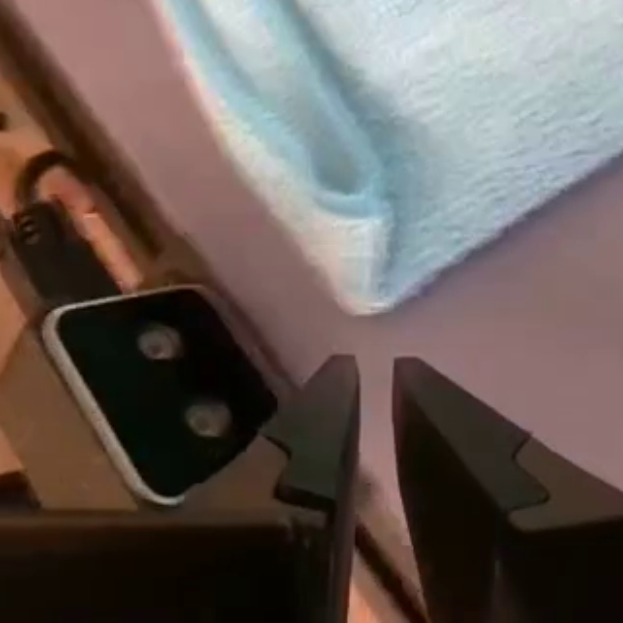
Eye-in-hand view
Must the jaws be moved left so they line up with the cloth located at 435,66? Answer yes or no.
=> No
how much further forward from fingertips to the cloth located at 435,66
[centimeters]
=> 5.4
